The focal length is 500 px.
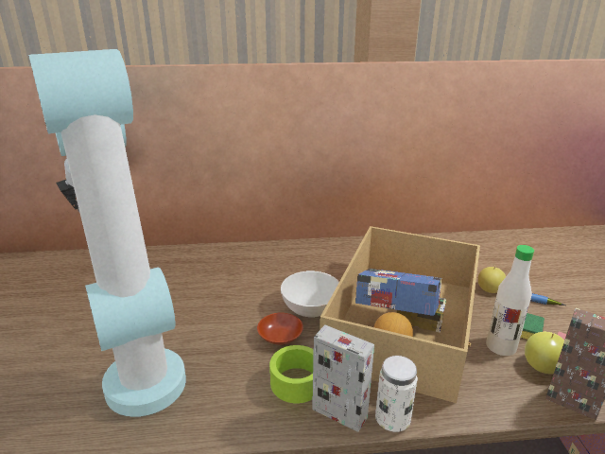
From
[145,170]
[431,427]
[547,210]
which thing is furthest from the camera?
[547,210]

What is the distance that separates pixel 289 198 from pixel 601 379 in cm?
81.7

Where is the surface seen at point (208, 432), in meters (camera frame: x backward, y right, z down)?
(-0.827, -0.157, 0.344)

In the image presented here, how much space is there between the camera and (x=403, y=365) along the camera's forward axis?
799 millimetres

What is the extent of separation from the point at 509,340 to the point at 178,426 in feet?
2.111

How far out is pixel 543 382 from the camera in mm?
930

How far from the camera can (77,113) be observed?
0.698 meters

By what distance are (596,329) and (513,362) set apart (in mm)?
218

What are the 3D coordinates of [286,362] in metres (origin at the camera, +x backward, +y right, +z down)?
(-0.946, -0.030, 0.259)

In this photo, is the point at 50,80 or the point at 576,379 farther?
the point at 576,379

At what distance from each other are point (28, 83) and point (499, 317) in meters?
1.148

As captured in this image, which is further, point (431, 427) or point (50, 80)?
point (431, 427)

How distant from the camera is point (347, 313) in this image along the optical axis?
110.5 cm

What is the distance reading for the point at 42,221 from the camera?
1304 millimetres

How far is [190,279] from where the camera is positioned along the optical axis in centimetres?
122.7

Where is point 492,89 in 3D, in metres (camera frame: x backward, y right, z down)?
(-1.261, 0.485, -0.350)

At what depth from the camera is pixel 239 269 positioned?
4.164ft

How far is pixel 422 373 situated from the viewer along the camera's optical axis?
2.896 feet

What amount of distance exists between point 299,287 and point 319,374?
352 millimetres

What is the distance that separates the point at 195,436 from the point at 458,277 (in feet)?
2.308

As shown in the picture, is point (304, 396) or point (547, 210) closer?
point (304, 396)

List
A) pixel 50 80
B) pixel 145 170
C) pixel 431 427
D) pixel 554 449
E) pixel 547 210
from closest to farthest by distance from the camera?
1. pixel 50 80
2. pixel 431 427
3. pixel 145 170
4. pixel 547 210
5. pixel 554 449

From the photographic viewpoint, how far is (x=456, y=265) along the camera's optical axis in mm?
1181
